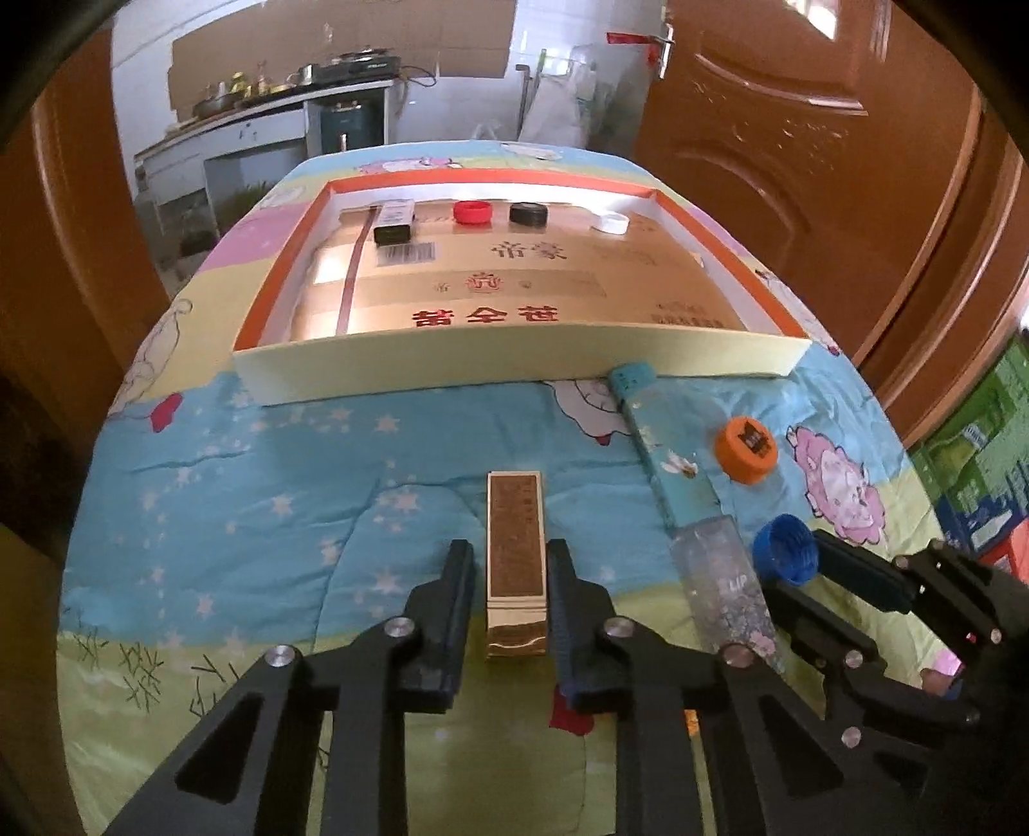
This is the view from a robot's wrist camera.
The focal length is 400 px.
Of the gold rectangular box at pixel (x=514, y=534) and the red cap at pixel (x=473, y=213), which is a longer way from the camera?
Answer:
The red cap.
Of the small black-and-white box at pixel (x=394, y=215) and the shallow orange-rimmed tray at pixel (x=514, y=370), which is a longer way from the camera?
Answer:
The small black-and-white box.
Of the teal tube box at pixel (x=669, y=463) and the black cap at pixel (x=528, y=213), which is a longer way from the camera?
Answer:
The black cap.
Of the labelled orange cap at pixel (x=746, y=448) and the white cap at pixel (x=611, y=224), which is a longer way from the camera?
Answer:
The white cap.
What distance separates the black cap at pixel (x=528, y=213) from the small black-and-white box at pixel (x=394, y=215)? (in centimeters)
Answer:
Approximately 9.9cm.
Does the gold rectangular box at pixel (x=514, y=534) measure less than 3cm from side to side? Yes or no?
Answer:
Yes.
